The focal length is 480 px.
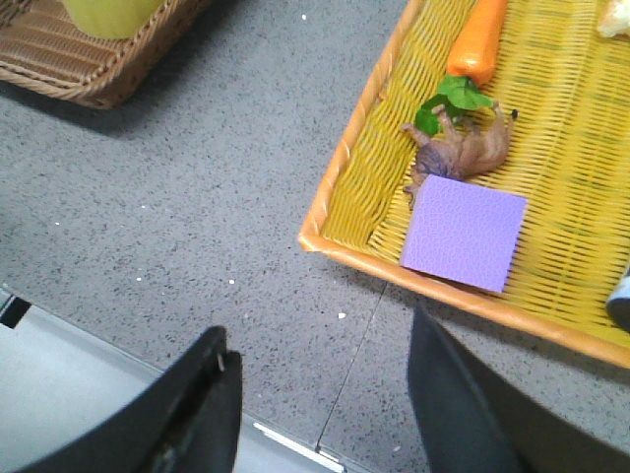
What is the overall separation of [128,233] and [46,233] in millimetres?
70

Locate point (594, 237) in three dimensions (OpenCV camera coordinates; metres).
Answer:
(0.208, 0.009, 0.360)

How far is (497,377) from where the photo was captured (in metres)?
0.09

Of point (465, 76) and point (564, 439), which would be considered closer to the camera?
point (564, 439)

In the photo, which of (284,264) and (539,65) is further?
(539,65)

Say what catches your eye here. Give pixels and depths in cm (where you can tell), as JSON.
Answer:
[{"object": "purple block", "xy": [464, 234], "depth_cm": 29.6}, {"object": "yellow wicker basket", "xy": [346, 222], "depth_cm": 34.1}, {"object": "toy carrot", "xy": [477, 39], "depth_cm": 41.4}, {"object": "grey speckled table", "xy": [218, 197], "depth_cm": 41.0}, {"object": "brown wicker basket", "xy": [90, 69]}, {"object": "yellow tape", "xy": [108, 15], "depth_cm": 46.7}]

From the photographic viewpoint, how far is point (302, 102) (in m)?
0.46

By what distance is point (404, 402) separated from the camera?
1.051 feet

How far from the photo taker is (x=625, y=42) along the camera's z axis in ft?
1.45

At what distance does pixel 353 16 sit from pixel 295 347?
1.154 ft

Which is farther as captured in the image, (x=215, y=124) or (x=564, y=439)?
(x=215, y=124)

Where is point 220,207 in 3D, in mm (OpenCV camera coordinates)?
(-76, -15, 405)

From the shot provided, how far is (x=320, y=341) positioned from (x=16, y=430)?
1.17 m

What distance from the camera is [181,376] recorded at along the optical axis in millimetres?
87

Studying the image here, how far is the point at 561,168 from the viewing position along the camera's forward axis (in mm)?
392

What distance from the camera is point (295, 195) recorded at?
40.6cm

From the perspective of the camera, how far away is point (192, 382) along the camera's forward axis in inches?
3.36
